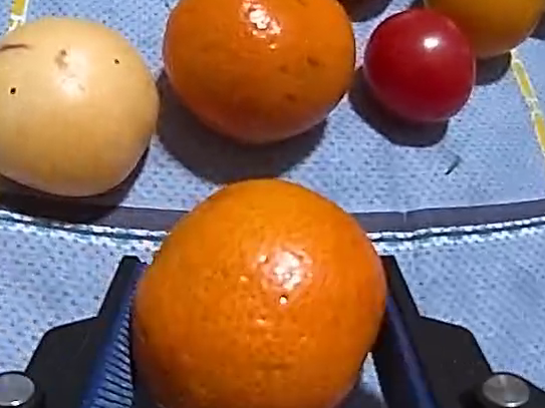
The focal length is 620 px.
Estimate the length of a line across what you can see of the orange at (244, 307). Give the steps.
True size ~ 3.7 cm
Edges: (154, 257), (359, 372)
Apparent size = sqrt((359 - 154)**2 + (372 - 257)**2) = 235 px
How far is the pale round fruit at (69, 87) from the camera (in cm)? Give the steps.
True size ~ 3.8 cm
Edges: (36, 190), (92, 21)
Apparent size = sqrt((92 - 36)**2 + (190 - 21)**2) = 178 px
Depth = focal length * true size / apparent size = 620 * 3.8 / 178 = 13.2 cm
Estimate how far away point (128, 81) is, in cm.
12.9
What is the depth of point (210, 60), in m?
0.131
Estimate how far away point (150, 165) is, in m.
0.150
